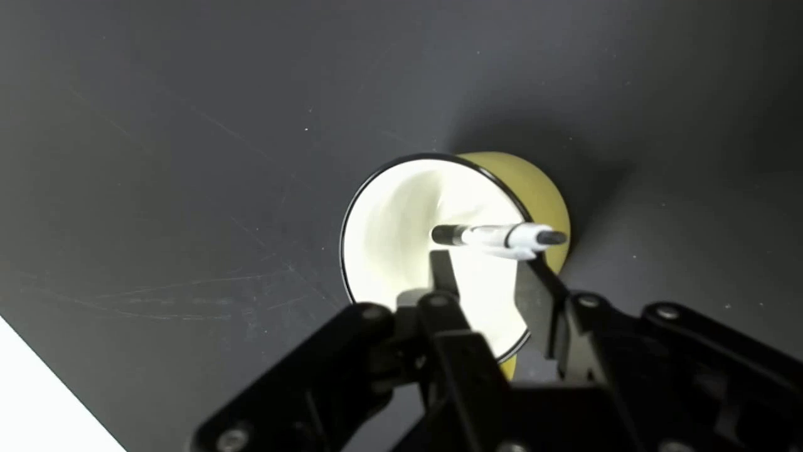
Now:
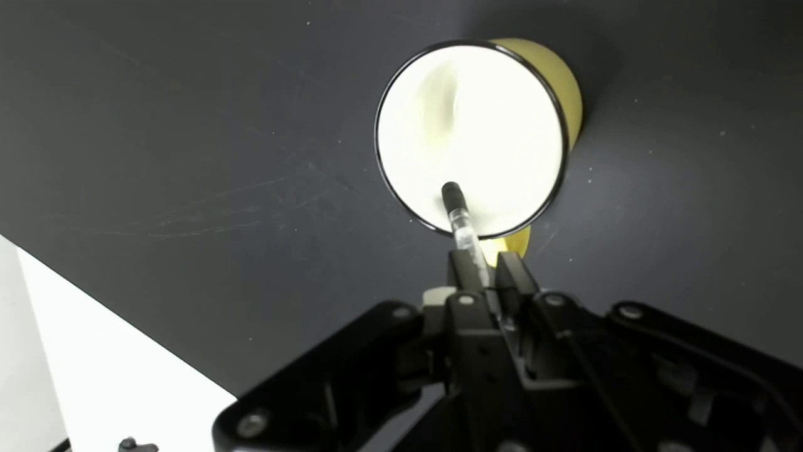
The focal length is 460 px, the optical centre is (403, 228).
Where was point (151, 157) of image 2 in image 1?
[133, 234]
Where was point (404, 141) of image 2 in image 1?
[379, 274]
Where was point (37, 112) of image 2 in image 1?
[32, 173]
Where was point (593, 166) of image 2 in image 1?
hidden
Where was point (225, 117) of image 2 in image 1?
[211, 206]
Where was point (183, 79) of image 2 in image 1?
[177, 164]
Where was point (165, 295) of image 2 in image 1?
[122, 376]
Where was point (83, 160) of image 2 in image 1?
[67, 226]
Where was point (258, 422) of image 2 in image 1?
on the gripper
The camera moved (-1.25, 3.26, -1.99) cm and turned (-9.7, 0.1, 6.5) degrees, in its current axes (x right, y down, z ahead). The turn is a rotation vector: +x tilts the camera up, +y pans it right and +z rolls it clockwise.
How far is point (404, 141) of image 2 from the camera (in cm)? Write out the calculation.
Match in image 1: (379, 274)
Lens distortion: small
Corrected for the turn = (379, 274) rotated by (9.7, -0.1, -6.5) degrees = (379, 199)
Shift in y = 199 − 141 = 58 px
Pixels from centre = 199 − 228 = -29 px
Depth = (focal length × move down − pixels from centre × move ahead) ÷ shift = (460 × 3.26 − (-29) × (-1.99)) ÷ 58 = (1499.6 − 57.71) ÷ 58 = 1441.89 ÷ 58 = 24.9 cm
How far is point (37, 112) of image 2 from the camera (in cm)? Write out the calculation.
Match in image 1: (32, 173)
Lens distortion: small
Corrected for the turn = (32, 173) rotated by (9.7, -0.1, -6.5) degrees = (12, 136)
Shift in x = 12 − 37 = -25 px
Pixels from centre = 12 − 403 = -391 px
Depth = (focal length × move right − pixels from centre × move ahead) ÷ shift = (460 × (-1.25) − (-391) × (-1.99)) ÷ (-25) = (-575 − 778.09) ÷ (-25) = -1353.09 ÷ (-25) = 54.1 cm
